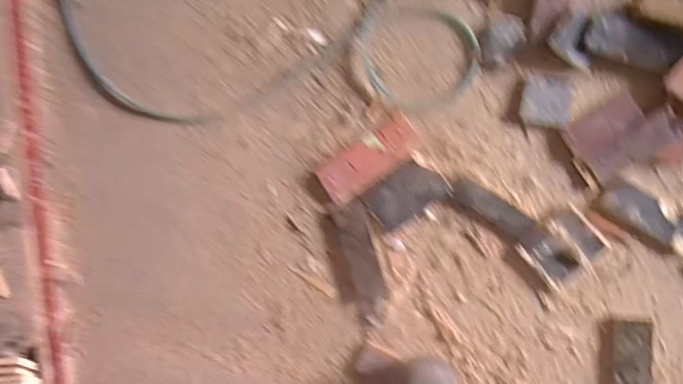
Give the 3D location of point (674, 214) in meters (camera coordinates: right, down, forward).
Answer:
(0.591, 0.040, 0.905)

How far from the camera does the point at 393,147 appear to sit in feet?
3.00

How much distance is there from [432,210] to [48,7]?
888 mm

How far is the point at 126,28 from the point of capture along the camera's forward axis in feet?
3.06

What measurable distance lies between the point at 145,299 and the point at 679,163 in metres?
1.01

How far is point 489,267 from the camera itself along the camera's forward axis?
3.077ft

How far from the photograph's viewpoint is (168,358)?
933 millimetres

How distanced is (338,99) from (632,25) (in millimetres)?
518

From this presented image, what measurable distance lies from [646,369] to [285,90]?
830 millimetres

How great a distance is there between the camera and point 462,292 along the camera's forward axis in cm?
94.0

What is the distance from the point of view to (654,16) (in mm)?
860

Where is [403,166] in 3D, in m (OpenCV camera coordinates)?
(0.113, -0.047, 0.905)

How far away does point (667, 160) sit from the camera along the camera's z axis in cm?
89.8

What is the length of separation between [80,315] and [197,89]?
52.0cm

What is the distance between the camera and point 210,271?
0.94 m

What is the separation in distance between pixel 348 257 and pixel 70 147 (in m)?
0.60

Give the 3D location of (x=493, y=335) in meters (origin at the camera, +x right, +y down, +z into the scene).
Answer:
(0.286, 0.271, 0.942)

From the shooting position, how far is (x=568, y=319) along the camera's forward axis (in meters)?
0.92
